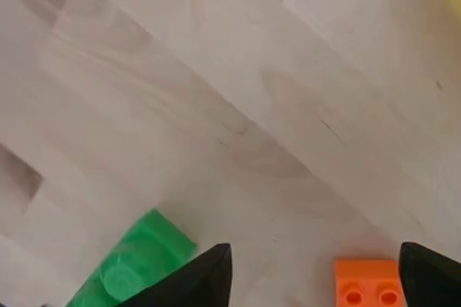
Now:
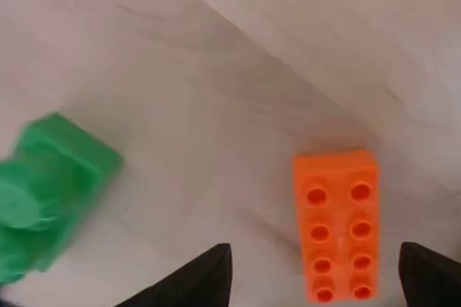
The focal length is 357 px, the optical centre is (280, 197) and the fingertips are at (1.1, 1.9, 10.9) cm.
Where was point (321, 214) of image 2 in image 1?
out of view
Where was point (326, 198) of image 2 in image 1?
[360, 299]
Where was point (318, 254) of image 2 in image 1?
out of view
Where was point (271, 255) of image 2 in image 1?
out of view
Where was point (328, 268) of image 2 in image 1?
out of view
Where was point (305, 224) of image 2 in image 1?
out of view
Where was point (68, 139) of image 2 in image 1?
[161, 229]
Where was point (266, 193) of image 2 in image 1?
[309, 287]
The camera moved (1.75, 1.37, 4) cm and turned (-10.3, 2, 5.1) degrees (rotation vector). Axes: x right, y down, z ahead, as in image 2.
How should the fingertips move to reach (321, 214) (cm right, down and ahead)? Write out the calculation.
In image 1: out of view, so can't triangulate
Depth by eye ≈ 13.9 cm
Right of the camera = (x - centre x) × depth / focal length = (321 - 280) × 13.9 / 357 = 1.6 cm
Down from the camera = (y - centre y) × depth / focal length = (214 - 197) × 13.9 / 357 = 0.7 cm
From the fingertips = (right, down, depth) - fingertips = (1.6, 0.7, 13.9) - (1.1, 1.9, 10.9) = (0.5, -1.2, 3.0) cm
If I closed now, would that point be between the fingertips? no
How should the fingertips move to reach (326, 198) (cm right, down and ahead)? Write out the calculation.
In image 1: (360, 299)
Lens distortion: small, but the shift is too small to rely on once the turn is undone
Depth by eye ≈ 13.5 cm
Right of the camera = (x - centre x) × depth / focal length = (326 - 280) × 13.5 / 357 = 1.7 cm
Down from the camera = (y - centre y) × depth / focal length = (198 - 197) × 13.5 / 357 = 0.0 cm
From the fingertips = (right, down, depth) - fingertips = (1.7, 0.0, 13.5) - (1.1, 1.9, 10.9) = (0.6, -1.9, 2.6) cm
If I closed now, would that point be between the fingertips? no
